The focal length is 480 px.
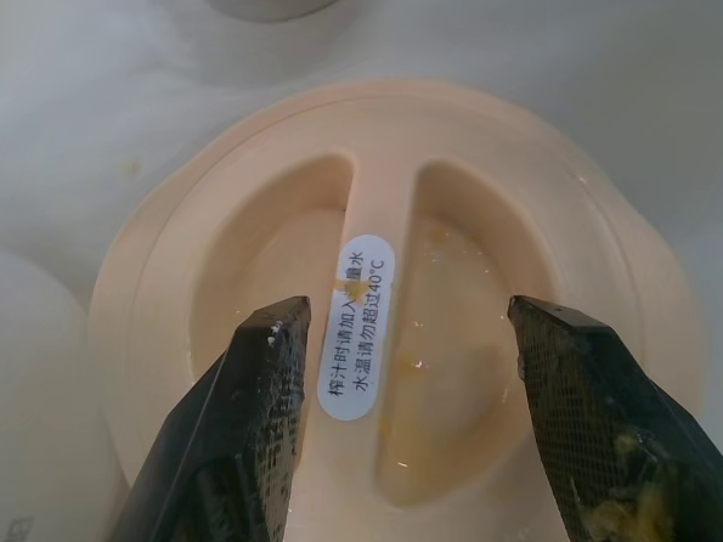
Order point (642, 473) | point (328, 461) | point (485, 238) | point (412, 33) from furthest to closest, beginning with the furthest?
1. point (412, 33)
2. point (485, 238)
3. point (328, 461)
4. point (642, 473)

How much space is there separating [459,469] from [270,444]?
41mm

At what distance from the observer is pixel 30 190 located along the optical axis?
15.5 centimetres

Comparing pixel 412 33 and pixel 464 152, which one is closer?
pixel 464 152

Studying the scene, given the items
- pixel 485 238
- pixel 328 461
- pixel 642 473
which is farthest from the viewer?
pixel 485 238

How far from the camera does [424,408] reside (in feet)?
0.330

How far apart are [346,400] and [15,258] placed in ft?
0.319

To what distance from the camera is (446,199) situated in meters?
0.116

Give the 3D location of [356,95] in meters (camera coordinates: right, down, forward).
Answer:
(-0.001, -0.046, 0.126)

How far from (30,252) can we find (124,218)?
0.100 ft

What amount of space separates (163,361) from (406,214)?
6.2 centimetres

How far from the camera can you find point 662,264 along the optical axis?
100mm

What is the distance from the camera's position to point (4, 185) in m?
0.158

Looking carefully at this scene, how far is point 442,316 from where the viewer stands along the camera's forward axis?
0.358 ft

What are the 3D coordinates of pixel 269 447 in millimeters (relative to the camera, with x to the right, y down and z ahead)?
(-13, 26, 70)

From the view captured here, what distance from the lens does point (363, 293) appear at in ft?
0.329

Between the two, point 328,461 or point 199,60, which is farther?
point 199,60

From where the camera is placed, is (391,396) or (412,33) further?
(412,33)

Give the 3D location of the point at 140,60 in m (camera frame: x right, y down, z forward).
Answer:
(-0.077, -0.073, 0.167)

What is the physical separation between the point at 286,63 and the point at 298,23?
0.055 ft

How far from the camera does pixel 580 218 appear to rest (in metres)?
0.106

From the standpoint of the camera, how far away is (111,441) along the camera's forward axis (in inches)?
4.19
